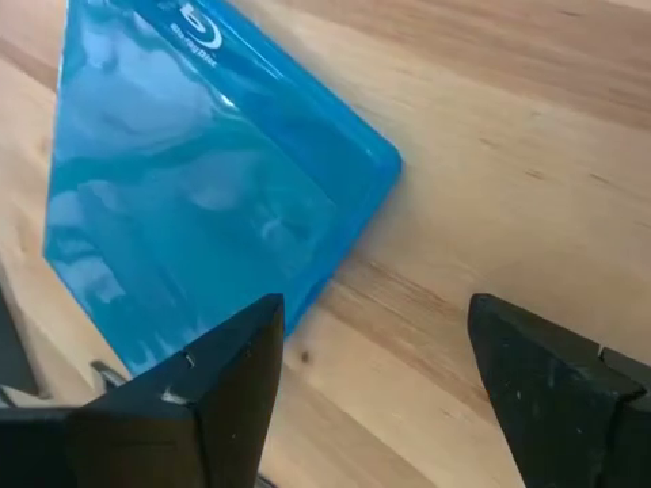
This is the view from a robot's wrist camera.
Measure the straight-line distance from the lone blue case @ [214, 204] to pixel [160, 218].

I get 2.9 centimeters.

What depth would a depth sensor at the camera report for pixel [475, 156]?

Close to 10.0 centimeters.

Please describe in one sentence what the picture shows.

The picture shows a translucent blue Blu-ray case lying on a light wooden surface, with the two dark jaws of a gripper in the foreground.

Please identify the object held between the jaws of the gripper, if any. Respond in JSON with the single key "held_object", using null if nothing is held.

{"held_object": null}

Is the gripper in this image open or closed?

The gripper is open.

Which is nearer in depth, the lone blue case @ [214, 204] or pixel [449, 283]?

Pixel [449, 283] is in front.

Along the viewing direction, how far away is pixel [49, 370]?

About 32.4 centimeters from the camera.

